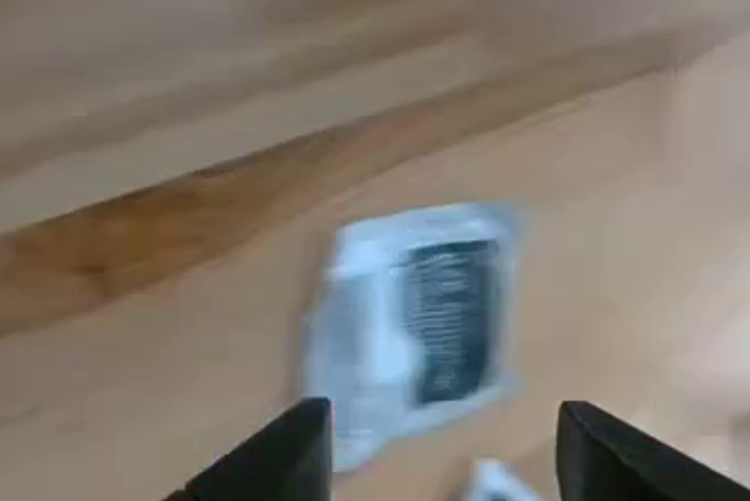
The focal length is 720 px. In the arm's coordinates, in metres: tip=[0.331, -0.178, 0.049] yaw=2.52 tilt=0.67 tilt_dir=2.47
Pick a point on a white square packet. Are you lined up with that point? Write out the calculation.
White square packet: at (417, 326)
Spot straight below the gripper: (304, 350)
Error right in the image ≈ 0.024 m
Error up in the image ≈ 0.000 m
Image right, in the arm's axes = (cos(yaw), sin(yaw)) = (cos(2.52), sin(2.52)) = (-0.813, 0.582)
Image up, in the arm's axes = (-sin(yaw), cos(yaw)) = (-0.582, -0.813)
Move = error right × image right + error up × image up = 0.024 × (-0.813, 0.582) + 0.000 × (-0.582, -0.813) = (-0.020, 0.014) m
Goal = tip + move = (0.331, -0.178) + (-0.020, 0.014) = (0.311, -0.164) m
Length of the move = √((-0.020)² + 0.014²) = 0.024 m
Lined up (within 0.02 m)? 0.024 ≥ 0.02, so no
